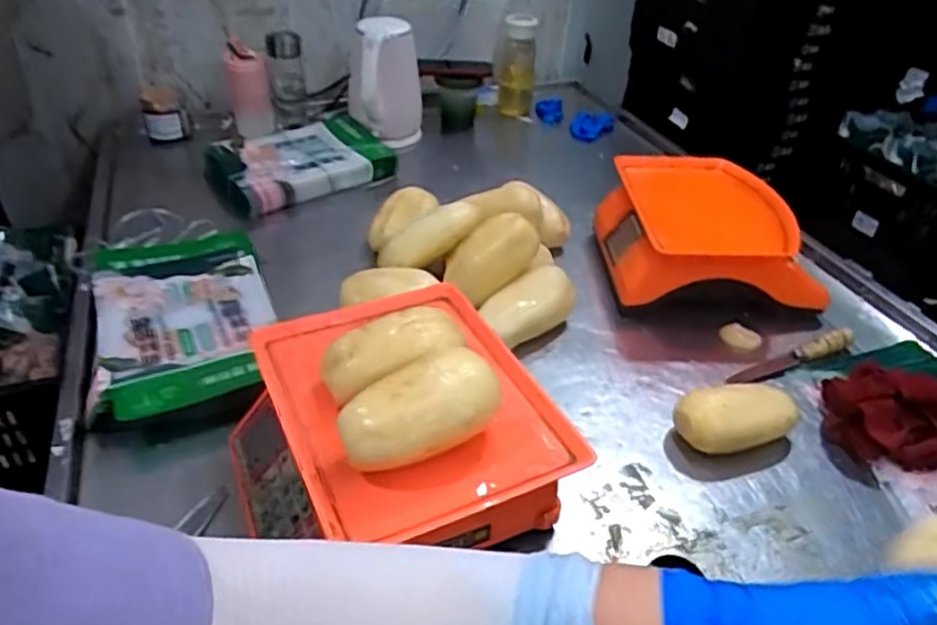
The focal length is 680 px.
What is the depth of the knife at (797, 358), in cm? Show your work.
Opposite edges: (726, 382), (853, 334)
Real size parallel to the image plane ~ 18.0 cm
Apparent size = sqrt((853 - 726)**2 + (382 - 334)**2) = 136 px
Distance = focal length * real size / apparent size = 680 * 18.0 / 136 = 90.0 cm
